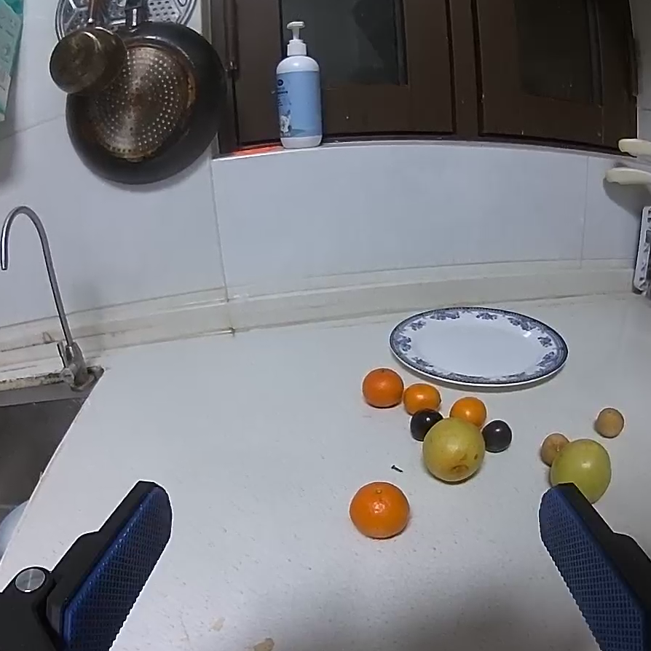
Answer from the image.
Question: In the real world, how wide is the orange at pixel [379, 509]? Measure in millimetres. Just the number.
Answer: 39

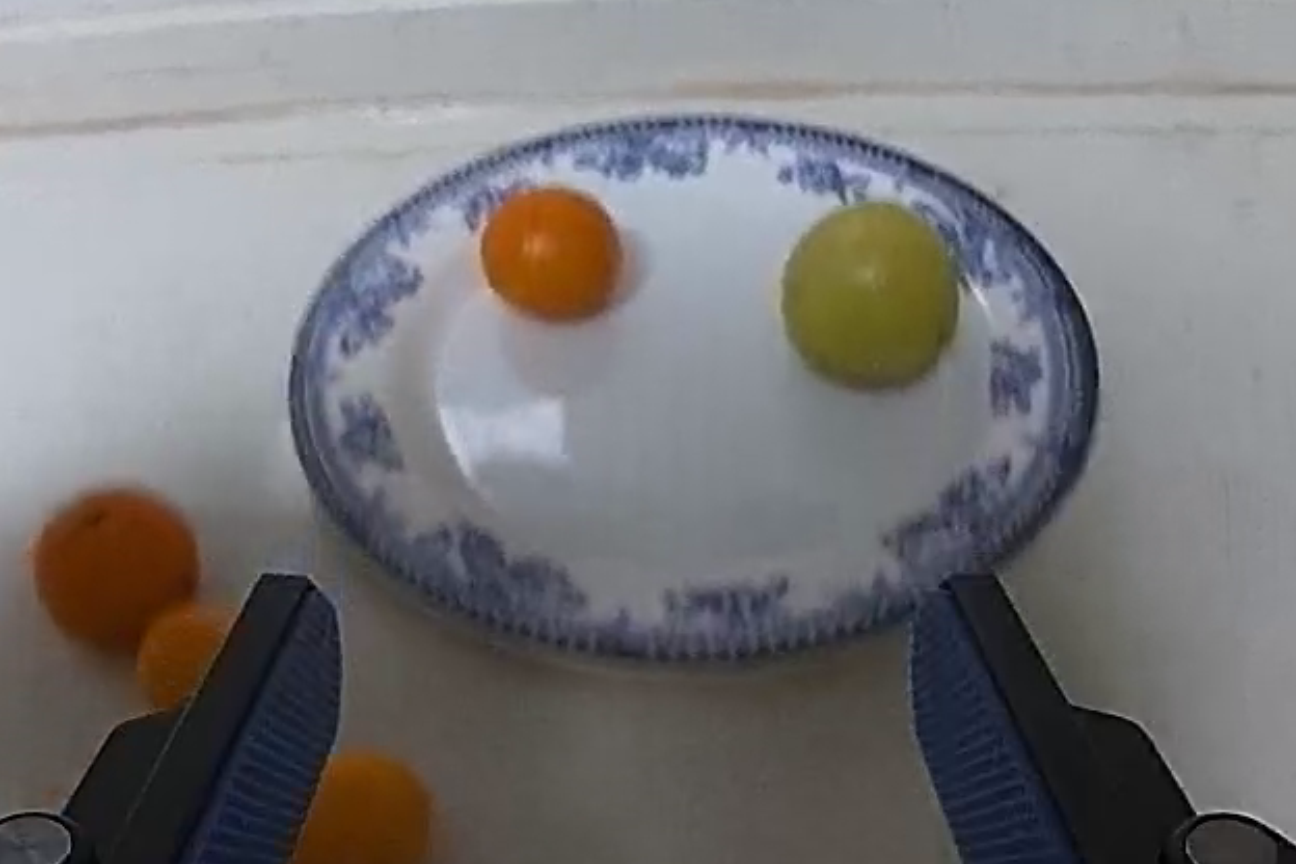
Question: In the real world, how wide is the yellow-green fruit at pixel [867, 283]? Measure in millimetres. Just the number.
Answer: 47

